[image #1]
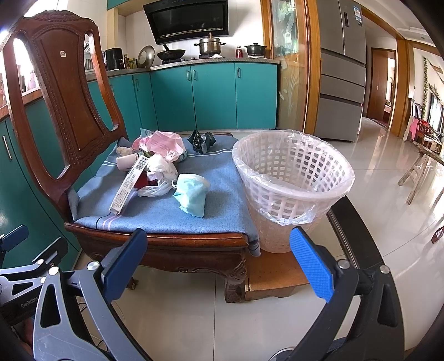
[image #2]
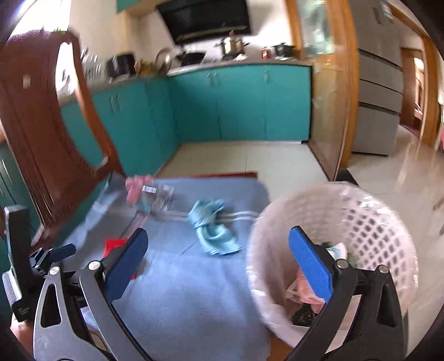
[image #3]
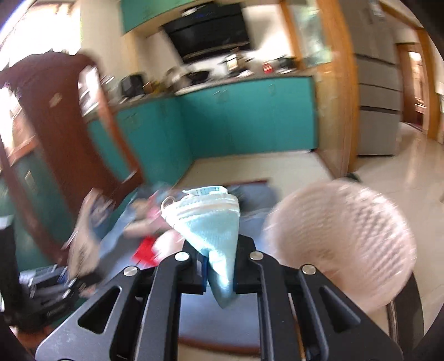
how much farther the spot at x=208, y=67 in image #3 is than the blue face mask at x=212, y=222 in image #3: 60.1 inches
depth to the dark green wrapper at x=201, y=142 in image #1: 17.6 inches
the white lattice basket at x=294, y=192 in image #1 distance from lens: 9.7 inches
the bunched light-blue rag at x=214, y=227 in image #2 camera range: 10.3 inches
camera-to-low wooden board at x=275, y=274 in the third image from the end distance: 14.5 inches
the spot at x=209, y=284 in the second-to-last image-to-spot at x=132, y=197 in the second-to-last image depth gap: 5.7 inches
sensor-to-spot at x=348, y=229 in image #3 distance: 12.2 inches
